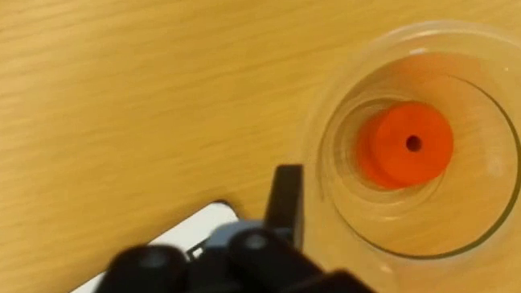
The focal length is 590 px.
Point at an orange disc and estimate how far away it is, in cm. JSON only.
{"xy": [404, 141], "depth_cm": 26.0}
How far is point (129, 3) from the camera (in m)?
0.266
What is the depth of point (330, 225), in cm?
27.0
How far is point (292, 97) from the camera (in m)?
0.274
